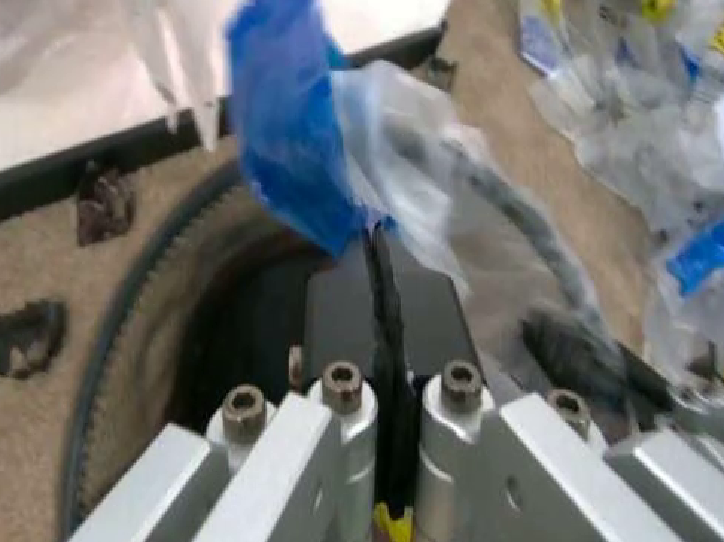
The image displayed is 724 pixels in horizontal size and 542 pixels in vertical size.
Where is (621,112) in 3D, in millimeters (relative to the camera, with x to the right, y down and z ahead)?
(418, -192, 803)

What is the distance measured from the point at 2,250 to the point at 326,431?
1.652ft

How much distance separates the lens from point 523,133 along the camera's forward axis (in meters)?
0.761

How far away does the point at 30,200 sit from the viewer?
454mm

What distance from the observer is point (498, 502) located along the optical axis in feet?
0.266

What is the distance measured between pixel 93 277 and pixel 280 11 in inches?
15.29

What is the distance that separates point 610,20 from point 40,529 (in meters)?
1.004

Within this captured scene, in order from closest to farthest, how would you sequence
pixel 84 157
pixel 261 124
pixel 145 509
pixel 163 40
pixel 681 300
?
1. pixel 145 509
2. pixel 261 124
3. pixel 163 40
4. pixel 84 157
5. pixel 681 300

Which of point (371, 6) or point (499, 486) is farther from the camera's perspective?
point (371, 6)

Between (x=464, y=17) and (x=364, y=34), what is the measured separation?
0.283 meters

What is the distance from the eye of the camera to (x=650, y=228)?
0.749 m

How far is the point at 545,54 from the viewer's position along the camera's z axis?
0.825 m

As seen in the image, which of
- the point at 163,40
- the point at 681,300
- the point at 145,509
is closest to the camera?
the point at 145,509

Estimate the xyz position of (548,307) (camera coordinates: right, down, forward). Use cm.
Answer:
(8.4, 1.2, 22.3)

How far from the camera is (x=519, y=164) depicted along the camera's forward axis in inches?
28.92

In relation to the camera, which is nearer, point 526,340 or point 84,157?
point 526,340

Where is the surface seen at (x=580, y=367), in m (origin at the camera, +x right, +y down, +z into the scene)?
(0.096, 0.032, 0.220)

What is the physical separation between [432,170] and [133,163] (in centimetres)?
42.8

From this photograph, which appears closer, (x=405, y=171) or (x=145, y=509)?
(x=145, y=509)

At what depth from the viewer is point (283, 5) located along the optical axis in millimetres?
174

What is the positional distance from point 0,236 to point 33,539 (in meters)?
0.218

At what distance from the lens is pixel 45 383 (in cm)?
42.3

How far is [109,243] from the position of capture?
1.597ft
